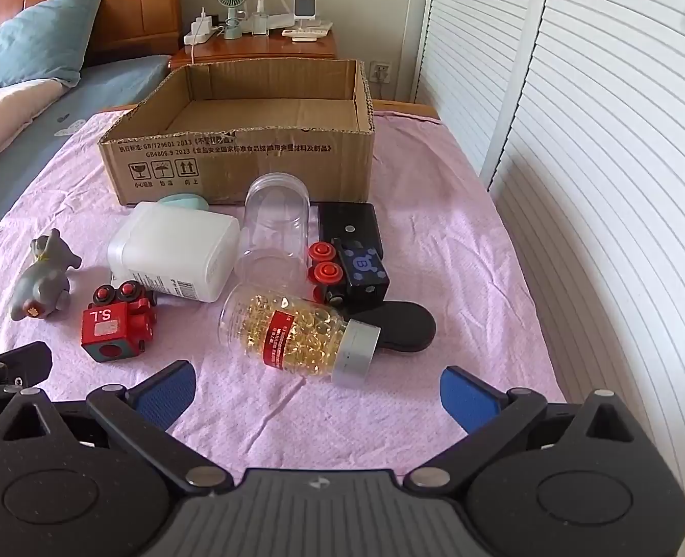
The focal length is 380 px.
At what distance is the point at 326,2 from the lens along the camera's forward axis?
3.580ft

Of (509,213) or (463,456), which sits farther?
(509,213)

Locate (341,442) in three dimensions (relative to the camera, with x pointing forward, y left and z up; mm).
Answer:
(210, 0, -96)

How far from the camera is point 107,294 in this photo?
0.23 metres

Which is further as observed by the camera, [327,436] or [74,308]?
[74,308]

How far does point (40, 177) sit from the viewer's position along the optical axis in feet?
1.22

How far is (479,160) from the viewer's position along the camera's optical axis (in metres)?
0.85

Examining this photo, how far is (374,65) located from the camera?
129.5cm

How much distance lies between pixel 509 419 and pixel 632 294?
42.2 centimetres

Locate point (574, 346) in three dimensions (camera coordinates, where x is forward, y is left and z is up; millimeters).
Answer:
(472, -337, -97)

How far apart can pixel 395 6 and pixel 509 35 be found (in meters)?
0.70

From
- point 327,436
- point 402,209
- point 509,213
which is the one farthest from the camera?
point 509,213

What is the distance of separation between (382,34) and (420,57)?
0.17 meters

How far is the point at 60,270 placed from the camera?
237 mm

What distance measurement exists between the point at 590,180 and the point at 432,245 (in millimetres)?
301

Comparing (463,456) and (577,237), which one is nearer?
(463,456)

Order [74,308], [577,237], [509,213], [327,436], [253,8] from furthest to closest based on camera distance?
[253,8] > [509,213] > [577,237] > [74,308] > [327,436]

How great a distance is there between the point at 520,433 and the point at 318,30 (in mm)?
1214

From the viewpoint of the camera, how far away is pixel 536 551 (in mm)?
37

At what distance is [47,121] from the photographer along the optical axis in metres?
0.66

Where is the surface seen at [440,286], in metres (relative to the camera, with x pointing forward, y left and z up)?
(0.298, -0.078, -0.007)

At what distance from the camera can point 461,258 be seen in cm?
31.8

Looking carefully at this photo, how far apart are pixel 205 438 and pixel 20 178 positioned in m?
0.67
